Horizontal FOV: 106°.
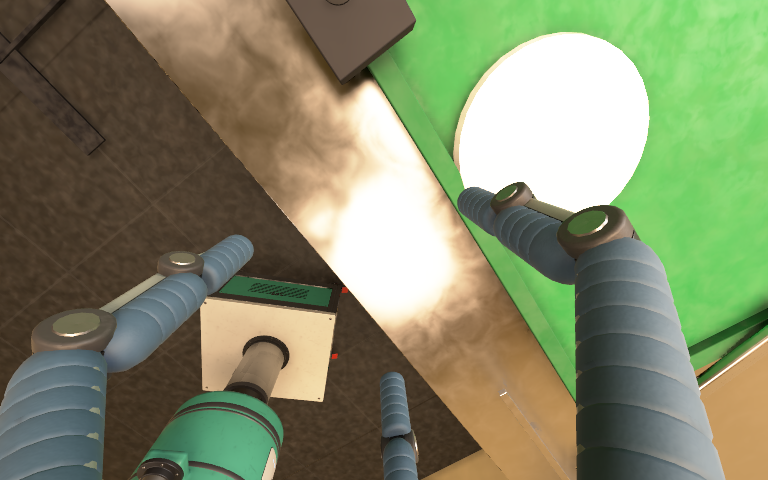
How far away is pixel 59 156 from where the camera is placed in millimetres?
1252

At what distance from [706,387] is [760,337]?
124 mm

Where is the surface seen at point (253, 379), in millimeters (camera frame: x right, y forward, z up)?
(-465, 1034, -497)

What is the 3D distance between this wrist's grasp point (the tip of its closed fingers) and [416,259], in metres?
0.32

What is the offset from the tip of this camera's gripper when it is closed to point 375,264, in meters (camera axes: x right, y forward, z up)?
(-0.005, 0.317, -0.016)

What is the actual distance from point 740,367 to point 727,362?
0.95 inches

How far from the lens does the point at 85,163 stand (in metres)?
1.27

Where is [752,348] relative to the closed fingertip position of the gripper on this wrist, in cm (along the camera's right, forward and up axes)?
(65.3, 34.2, -16.5)

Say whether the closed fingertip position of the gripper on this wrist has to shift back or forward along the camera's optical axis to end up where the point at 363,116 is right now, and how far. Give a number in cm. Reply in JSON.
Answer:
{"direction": "forward", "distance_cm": 24.1}

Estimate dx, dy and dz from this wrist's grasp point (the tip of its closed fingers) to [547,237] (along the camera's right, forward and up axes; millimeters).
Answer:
(53, -87, 26)

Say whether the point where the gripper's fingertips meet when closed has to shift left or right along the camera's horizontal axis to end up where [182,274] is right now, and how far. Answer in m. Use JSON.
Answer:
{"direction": "left", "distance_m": 0.065}

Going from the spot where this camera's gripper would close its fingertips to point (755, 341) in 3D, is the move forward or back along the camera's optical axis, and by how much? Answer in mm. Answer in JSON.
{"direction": "forward", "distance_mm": 342}

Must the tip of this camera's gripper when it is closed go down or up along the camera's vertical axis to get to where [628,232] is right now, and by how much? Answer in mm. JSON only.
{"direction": "up", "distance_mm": 27}

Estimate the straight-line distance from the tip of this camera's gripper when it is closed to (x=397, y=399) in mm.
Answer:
69

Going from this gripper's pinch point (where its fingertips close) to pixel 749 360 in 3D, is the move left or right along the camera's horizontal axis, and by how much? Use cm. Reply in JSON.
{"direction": "right", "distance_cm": 66.0}

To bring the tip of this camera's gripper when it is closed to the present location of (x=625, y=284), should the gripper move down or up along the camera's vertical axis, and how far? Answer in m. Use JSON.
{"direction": "up", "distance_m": 0.016}

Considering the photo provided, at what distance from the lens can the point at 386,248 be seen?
47.4cm

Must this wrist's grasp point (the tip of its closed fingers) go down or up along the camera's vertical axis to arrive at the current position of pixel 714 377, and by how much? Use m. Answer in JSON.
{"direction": "down", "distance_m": 0.228}

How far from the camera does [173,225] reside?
1.37 m
